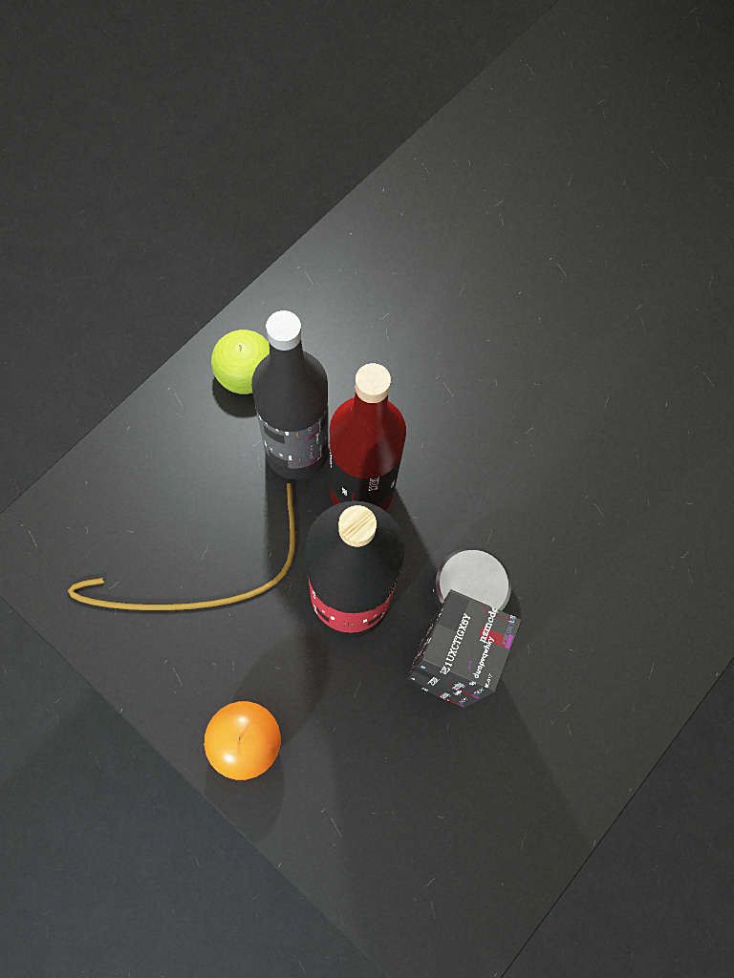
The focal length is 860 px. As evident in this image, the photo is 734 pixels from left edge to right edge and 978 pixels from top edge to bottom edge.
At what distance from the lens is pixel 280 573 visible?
0.980 meters

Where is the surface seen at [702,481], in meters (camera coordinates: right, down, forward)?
(0.408, -0.009, 1.042)

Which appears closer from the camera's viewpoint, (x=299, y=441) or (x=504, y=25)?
(x=299, y=441)

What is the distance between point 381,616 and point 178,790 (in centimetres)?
82.4

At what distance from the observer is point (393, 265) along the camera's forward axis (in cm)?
112.2

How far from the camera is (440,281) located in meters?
1.117

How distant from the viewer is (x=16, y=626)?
5.329ft

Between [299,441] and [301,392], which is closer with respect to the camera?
[301,392]

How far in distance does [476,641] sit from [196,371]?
50.9 centimetres

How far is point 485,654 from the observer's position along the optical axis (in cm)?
77.2

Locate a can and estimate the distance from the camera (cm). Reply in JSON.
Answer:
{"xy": [473, 578], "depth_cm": 95.7}

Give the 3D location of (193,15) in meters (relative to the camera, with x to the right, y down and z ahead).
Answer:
(-0.426, -1.164, 2.111)

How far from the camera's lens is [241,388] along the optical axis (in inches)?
39.89

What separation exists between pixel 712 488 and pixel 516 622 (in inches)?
15.77

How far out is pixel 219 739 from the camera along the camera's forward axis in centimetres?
86.1

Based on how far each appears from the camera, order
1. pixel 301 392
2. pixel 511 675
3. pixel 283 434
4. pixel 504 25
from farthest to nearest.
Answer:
pixel 504 25 → pixel 511 675 → pixel 283 434 → pixel 301 392

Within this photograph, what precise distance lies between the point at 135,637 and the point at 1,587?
0.164 metres

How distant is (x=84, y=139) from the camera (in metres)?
1.982
